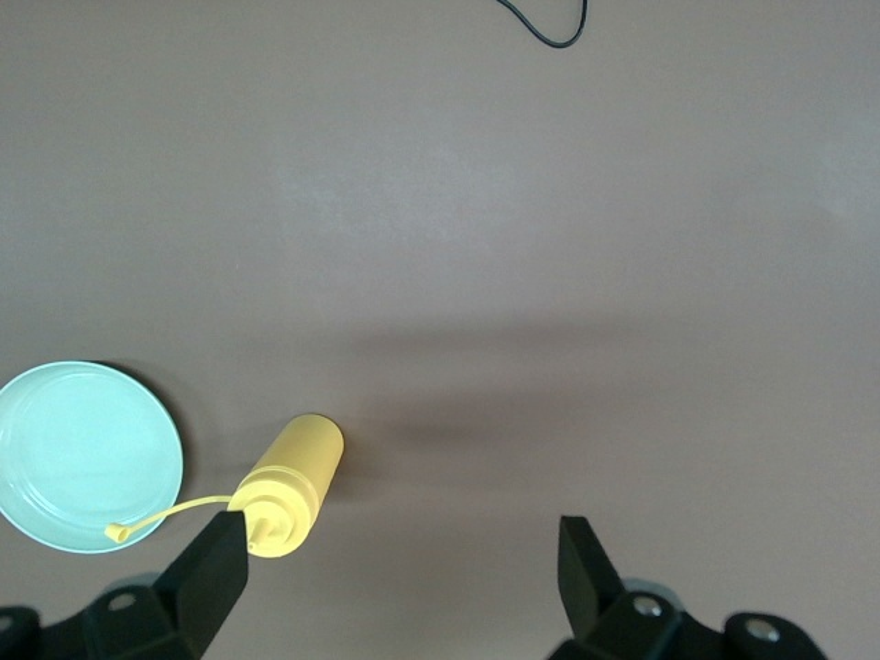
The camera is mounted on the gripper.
Q1. Tell me the sideways distance I'd have to cover to line up with the yellow squeeze bottle @ <279, 495>.
A1. left 10.7 centimetres

Q2. Tell me the distance from the viewpoint to the yellow squeeze bottle @ <279, 495>.
A2. ~38.9 centimetres

